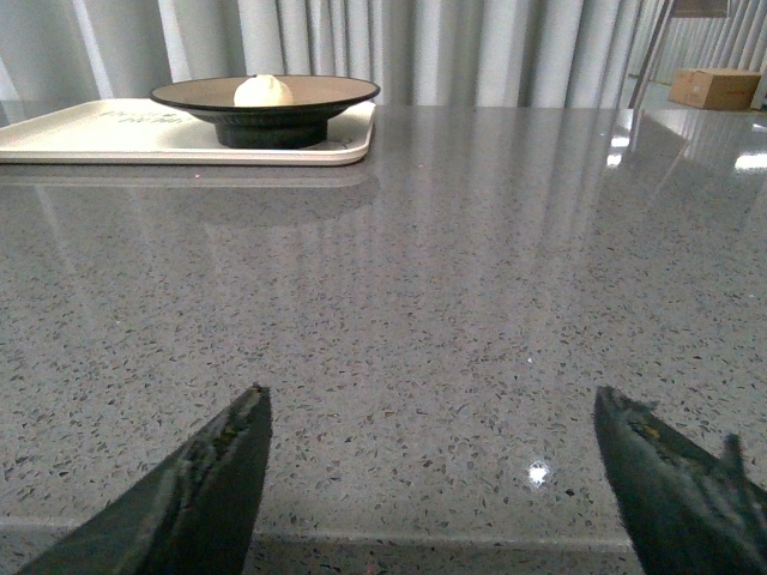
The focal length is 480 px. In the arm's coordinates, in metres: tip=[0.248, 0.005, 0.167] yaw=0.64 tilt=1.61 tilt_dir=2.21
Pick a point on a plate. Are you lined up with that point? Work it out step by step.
Plate: at (291, 126)
Where the gripper would land if lowered vertically: (419, 545)
Offset right in the picture ≈ -0.091 m
Offset up in the picture ≈ 0.370 m
Picture right, in the arm's axes = (cos(yaw), sin(yaw)) = (cos(0.64), sin(0.64)) = (0.802, 0.597)
Picture up, in the arm's axes = (-sin(yaw), cos(yaw)) = (-0.597, 0.802)
Move = offset right * picture right + offset up * picture up = -0.091 * (0.802, 0.597) + 0.370 * (-0.597, 0.802) = (-0.294, 0.242) m
New position = tip + move = (0.248, 0.005) + (-0.294, 0.242) = (-0.046, 0.247) m
Distance to move = sqrt((-0.294)^2 + 0.242^2) = 0.381 m
Lined up (within 0.02 m)? 0.381 >= 0.02, so no
